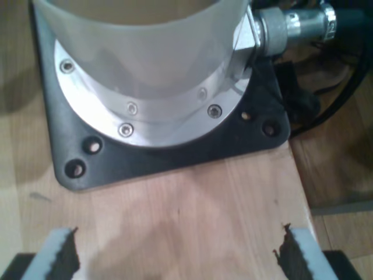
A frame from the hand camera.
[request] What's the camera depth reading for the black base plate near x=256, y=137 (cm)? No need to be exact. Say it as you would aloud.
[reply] Twenty-two centimetres.
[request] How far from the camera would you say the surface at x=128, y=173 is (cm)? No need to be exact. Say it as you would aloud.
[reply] Twenty-two centimetres.
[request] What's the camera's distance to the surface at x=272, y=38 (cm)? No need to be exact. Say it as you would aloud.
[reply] Nineteen centimetres.
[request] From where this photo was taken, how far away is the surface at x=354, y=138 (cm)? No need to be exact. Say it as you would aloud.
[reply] Ninety-eight centimetres.
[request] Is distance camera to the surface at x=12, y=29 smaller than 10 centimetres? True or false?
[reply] False.
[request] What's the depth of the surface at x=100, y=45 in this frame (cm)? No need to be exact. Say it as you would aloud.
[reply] Twelve centimetres.
